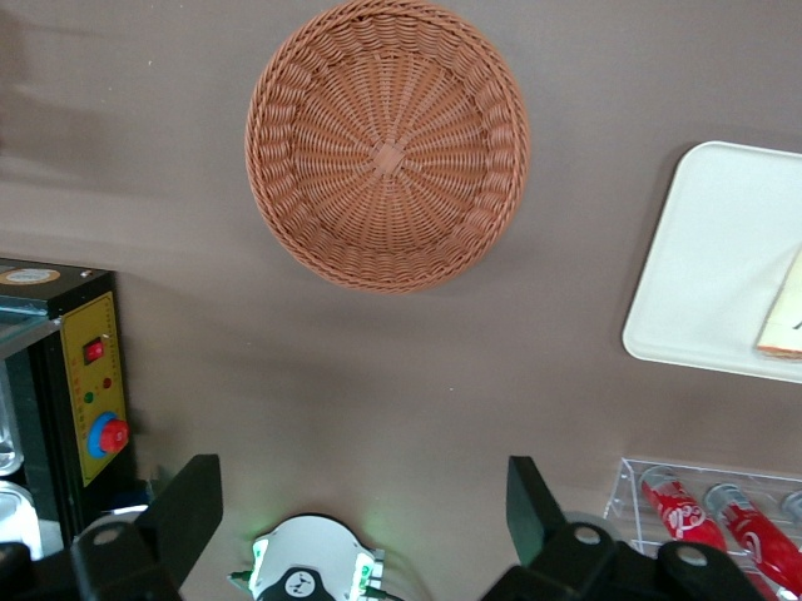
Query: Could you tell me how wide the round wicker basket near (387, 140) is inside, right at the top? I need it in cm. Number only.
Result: 27.5
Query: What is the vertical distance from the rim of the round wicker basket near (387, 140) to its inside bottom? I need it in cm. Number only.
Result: 4.4
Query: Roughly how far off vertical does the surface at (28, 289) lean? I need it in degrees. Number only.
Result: 1
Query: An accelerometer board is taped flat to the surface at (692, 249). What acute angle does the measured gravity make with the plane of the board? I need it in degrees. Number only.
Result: 90
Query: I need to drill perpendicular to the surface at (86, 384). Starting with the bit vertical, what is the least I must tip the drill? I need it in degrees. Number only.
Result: 89
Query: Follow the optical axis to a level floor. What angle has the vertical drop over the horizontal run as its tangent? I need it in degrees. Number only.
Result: 70
